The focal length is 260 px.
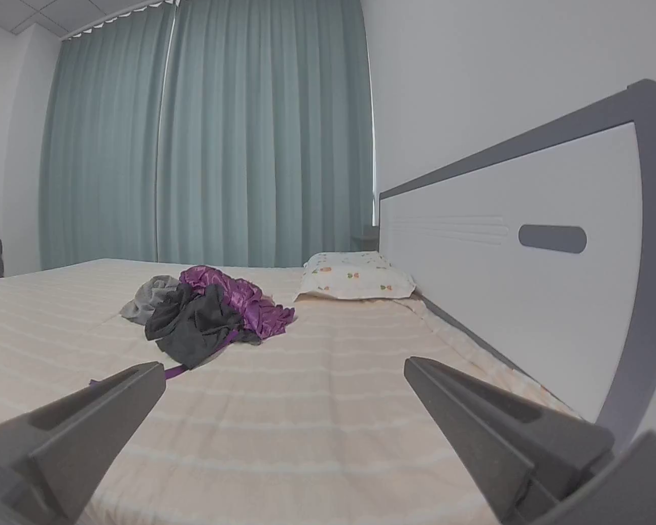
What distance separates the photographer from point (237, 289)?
734 millimetres

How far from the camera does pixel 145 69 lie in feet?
5.121

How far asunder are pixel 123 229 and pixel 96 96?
1.385m

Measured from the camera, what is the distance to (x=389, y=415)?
1.253 feet

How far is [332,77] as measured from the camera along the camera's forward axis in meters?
1.707

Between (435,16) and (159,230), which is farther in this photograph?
(159,230)

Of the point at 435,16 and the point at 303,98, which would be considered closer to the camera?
the point at 435,16

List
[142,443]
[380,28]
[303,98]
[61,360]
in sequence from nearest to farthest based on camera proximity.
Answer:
[142,443]
[61,360]
[380,28]
[303,98]

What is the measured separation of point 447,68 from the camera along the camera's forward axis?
2.123 ft

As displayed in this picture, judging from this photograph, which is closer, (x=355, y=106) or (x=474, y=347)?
(x=474, y=347)

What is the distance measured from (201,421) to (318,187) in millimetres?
1705

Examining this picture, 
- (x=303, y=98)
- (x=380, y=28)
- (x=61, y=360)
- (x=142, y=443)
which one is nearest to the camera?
(x=142, y=443)

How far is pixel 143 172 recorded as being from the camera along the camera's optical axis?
5.642 ft

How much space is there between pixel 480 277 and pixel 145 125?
2.426 meters

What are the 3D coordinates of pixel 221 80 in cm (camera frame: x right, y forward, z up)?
(-79.2, 164.7, 142.6)

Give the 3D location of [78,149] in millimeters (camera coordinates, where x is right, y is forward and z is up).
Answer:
(-2315, 1630, 1037)

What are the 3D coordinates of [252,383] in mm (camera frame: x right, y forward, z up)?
(-129, 444, -221)

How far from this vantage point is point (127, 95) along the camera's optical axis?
159.0 cm

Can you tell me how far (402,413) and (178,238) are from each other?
77.61 inches

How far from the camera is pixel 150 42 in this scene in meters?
1.515

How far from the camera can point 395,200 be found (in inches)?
49.55

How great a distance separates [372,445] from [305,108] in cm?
198.1

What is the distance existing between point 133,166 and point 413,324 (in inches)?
90.02
